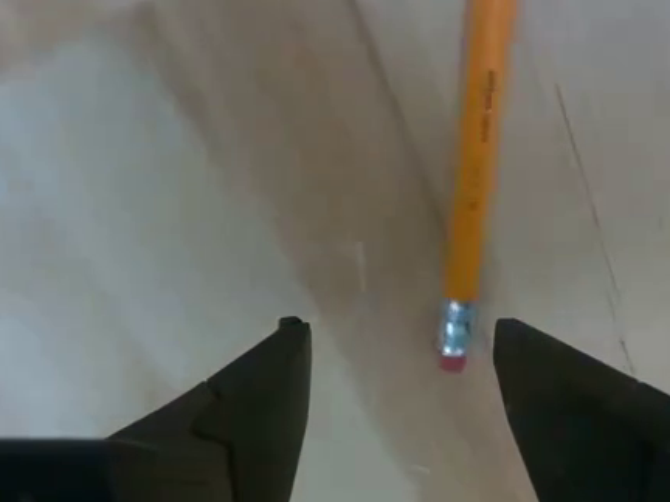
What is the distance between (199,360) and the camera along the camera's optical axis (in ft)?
0.414

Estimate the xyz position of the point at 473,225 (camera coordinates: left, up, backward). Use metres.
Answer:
(-0.030, 0.006, -0.108)

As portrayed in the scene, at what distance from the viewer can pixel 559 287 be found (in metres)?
0.112

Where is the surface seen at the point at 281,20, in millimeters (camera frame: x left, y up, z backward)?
(10, 43, -95)

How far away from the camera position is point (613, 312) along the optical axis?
0.114 m

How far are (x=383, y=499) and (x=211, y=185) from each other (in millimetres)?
99

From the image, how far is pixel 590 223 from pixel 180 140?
0.088 m

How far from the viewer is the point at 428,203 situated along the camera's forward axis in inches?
4.20

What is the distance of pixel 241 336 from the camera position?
0.403 ft

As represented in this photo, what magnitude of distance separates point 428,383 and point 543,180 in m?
0.056

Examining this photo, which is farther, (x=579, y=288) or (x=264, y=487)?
(x=579, y=288)

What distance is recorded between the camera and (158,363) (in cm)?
12.7

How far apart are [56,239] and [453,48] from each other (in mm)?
95

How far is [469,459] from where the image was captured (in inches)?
5.26

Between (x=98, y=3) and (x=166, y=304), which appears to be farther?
(x=166, y=304)

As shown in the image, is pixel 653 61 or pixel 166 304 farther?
pixel 166 304

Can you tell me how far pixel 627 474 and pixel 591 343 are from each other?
0.061 m

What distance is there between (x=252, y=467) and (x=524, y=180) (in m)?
0.076

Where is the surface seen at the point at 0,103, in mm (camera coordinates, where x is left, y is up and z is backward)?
(68, 30, -104)

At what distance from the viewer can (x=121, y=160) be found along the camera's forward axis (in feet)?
0.353

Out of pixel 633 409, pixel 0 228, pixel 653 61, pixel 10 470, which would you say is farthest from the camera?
pixel 0 228

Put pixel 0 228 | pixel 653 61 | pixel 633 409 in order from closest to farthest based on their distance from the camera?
1. pixel 633 409
2. pixel 653 61
3. pixel 0 228

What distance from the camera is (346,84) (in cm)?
9.9
